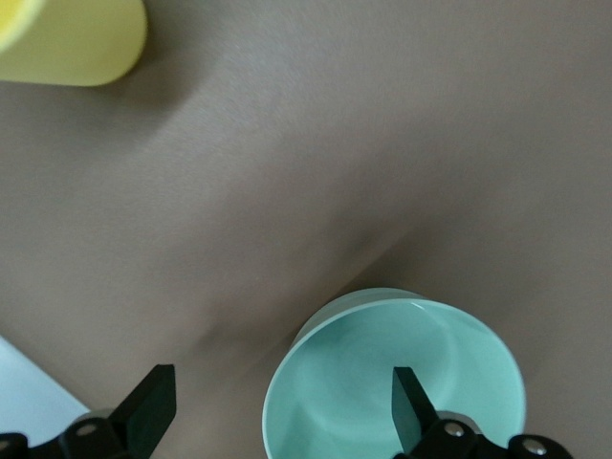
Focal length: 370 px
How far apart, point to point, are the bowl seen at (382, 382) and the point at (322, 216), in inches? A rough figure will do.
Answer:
4 inches
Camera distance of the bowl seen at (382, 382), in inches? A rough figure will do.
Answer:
8 inches
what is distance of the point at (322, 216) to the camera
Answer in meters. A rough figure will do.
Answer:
0.19 meters
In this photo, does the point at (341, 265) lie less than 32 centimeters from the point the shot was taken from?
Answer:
yes
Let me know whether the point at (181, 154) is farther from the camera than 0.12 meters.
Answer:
yes
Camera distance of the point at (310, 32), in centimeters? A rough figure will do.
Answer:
17 centimeters
